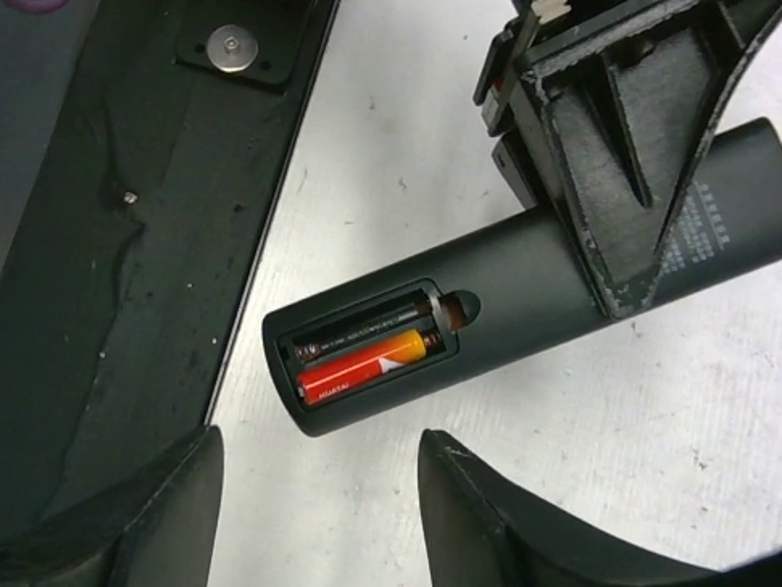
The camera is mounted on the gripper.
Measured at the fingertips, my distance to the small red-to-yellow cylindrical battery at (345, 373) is 6.1 cm.
